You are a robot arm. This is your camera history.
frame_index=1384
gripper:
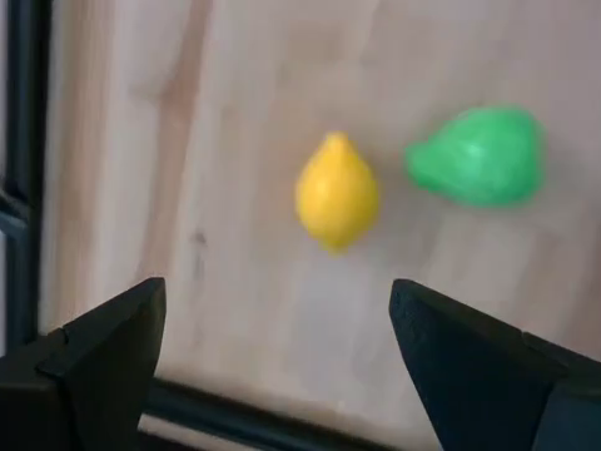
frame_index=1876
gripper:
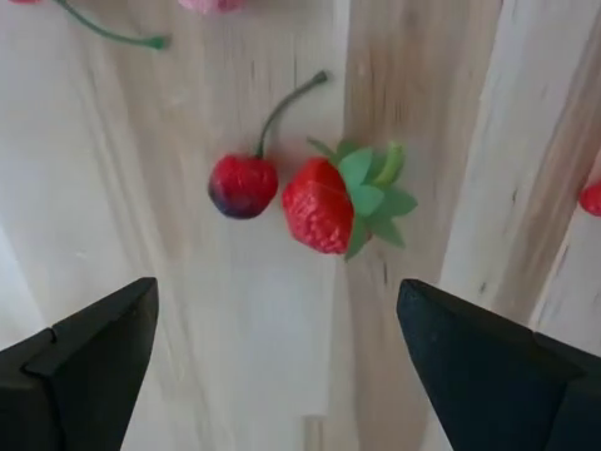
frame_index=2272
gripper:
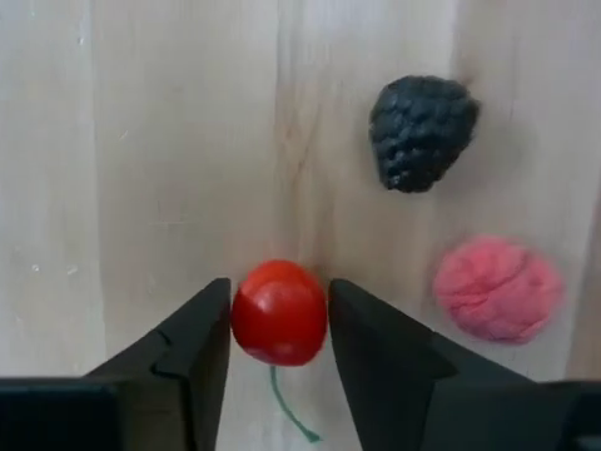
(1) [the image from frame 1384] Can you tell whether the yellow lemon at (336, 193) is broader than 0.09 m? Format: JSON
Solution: {"result": false}
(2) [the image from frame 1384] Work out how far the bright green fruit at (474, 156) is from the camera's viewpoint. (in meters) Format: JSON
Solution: {"result_m": 0.182}
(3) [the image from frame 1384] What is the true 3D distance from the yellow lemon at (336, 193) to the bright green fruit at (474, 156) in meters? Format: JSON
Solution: {"result_m": 0.064}
